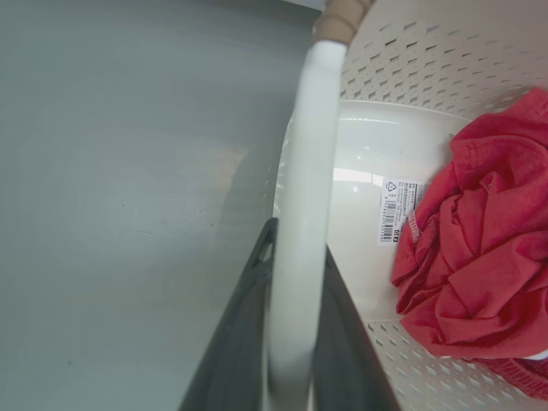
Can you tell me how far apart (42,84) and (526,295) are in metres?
0.35

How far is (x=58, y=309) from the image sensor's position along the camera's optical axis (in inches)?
7.87

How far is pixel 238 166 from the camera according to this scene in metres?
0.22

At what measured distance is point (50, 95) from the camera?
7.46 inches

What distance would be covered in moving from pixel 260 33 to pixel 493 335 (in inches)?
10.72

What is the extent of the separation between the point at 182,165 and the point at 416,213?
0.19 m

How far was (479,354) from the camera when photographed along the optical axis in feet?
0.56

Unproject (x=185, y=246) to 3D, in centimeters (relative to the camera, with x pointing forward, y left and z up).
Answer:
(21.8, 6.9, -3.2)

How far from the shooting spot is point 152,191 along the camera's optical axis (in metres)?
0.21

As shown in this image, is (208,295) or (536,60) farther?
(208,295)

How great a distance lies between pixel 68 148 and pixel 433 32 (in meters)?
0.24

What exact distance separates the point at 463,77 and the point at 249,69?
0.496ft

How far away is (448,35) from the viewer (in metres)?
0.14

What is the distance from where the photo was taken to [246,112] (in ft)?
0.71

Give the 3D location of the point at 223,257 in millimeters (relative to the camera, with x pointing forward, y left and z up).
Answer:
(223, 40, -42)

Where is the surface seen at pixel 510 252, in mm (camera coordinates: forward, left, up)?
(169, -155, -31)

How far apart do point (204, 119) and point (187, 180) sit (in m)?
0.05

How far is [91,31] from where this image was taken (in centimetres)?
19.2

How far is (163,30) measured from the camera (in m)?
0.20
